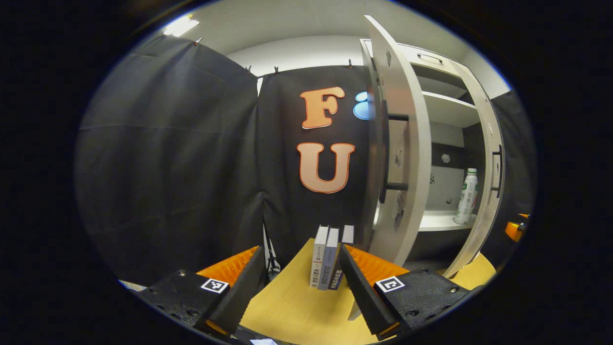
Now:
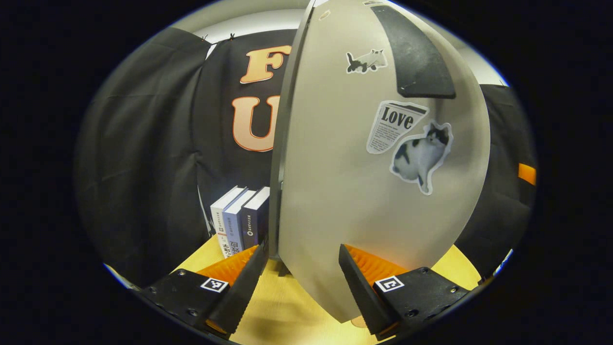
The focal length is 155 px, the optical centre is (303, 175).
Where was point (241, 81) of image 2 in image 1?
[303, 126]
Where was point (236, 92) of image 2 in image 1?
[298, 136]
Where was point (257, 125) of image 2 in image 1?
[323, 170]
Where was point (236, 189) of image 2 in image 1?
[322, 228]
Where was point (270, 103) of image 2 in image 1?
[334, 150]
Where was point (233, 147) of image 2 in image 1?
[301, 188]
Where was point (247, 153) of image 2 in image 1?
[314, 195]
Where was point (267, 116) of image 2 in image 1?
[332, 162]
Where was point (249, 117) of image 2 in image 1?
[315, 161]
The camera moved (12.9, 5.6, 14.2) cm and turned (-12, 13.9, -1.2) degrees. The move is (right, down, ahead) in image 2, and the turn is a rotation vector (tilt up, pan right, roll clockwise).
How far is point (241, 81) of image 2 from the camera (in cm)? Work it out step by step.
In image 1: (303, 126)
Lens distortion: too large to triangulate
Depth ≈ 63.5 cm
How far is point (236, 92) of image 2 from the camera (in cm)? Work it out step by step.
In image 1: (298, 136)
Lens distortion: too large to triangulate
Depth ≈ 65.6 cm
